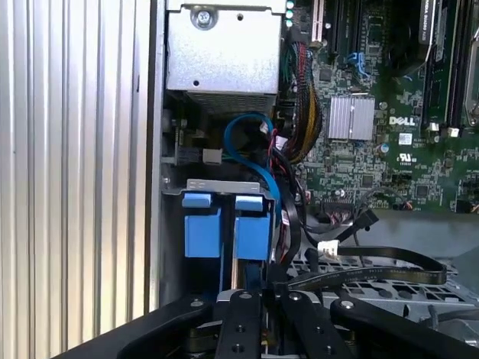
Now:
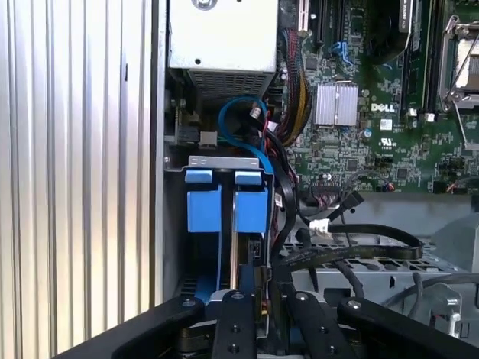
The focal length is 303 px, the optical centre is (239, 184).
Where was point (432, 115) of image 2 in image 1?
[456, 130]
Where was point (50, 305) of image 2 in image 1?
[61, 313]
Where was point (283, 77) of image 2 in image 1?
[294, 89]
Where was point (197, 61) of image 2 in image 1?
[195, 83]
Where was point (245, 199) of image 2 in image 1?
[246, 225]
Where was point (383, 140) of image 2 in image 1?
[401, 155]
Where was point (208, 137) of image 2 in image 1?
[212, 154]
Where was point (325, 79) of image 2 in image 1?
[340, 91]
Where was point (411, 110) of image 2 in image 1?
[432, 124]
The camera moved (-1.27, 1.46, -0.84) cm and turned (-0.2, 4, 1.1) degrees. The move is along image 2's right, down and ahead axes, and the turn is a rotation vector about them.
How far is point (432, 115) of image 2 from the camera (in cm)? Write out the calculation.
Same point in image 1: (456, 130)
Lens distortion: small
With the camera's turn undone = (456, 130) rotated by (0.2, -4, -1.1) degrees = (425, 128)
Parallax in y = 128 - 115 = 13 px
Pixels from centre = 128 - 184 = -56 px
Depth = (focal length · move down - pixels from centre · move ahead) / parallax = (303 · 1.46 - (-56) · (-0.84)) / 13 = (442.38 - 47.04) / 13 = 395.34 / 13 = 30.4 cm
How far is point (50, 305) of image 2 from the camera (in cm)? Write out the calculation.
Same point in image 1: (61, 313)
Lens distortion: small
With the camera's turn undone = (61, 313) rotated by (0.2, -4, -1.1) degrees = (34, 321)
Parallax in x = 34 - 50 = -16 px
Pixels from centre = 34 - 239 = -205 px
Depth = (focal length · move right - pixels from centre · move ahead) / parallax = (303 · (-1.27) - (-205) · (-0.84)) / (-16) = (-384.81 - 172.2) / (-16) = -557.01 / (-16) = 34.8 cm
